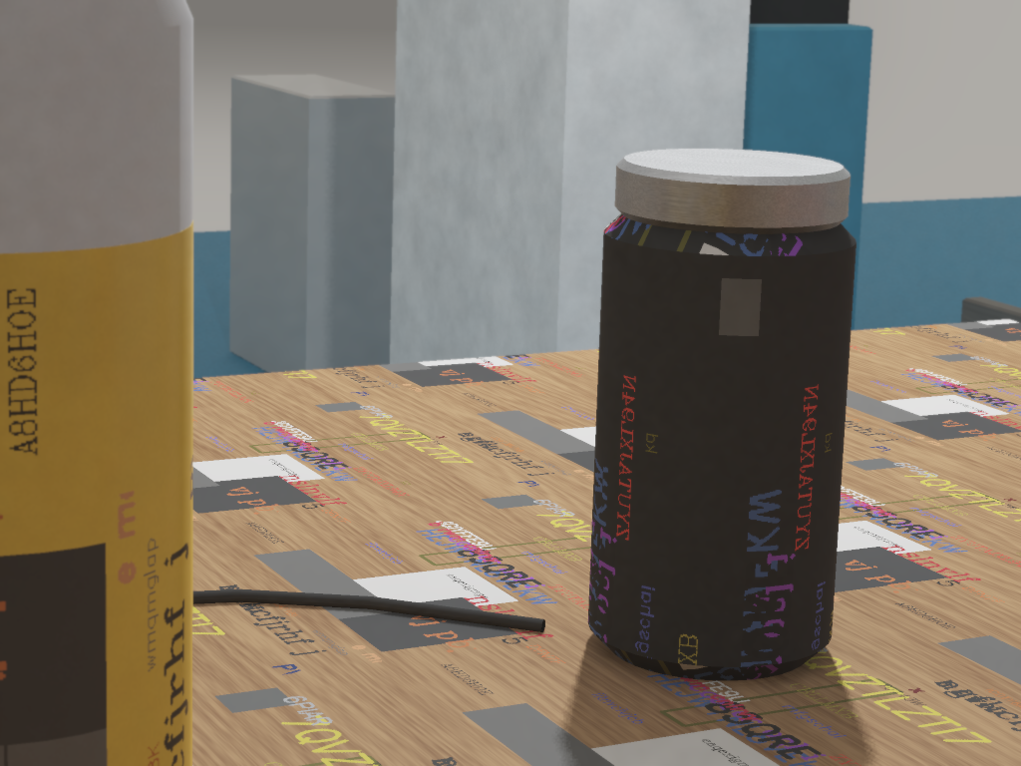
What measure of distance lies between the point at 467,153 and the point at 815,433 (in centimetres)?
193.8

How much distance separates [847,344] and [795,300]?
29 millimetres

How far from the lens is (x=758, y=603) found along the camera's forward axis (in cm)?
63.4

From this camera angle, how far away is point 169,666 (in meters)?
0.428

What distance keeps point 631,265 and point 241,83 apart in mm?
3507

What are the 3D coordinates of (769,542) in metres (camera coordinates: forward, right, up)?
(0.631, 0.069, -0.042)

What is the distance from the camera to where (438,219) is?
2.626m

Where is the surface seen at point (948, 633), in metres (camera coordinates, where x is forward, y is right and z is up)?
(0.690, 0.127, -0.073)

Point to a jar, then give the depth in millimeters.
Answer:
(721,411), 622 millimeters

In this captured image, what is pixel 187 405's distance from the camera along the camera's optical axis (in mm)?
427

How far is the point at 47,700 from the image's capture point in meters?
0.407

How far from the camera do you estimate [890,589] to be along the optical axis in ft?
2.395

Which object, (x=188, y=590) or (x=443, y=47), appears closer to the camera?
(x=188, y=590)

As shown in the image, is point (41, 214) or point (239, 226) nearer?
point (41, 214)

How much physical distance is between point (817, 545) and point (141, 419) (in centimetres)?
27.6

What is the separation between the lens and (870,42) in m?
2.873

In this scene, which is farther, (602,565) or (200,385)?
(200,385)

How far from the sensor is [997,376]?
3.428 ft
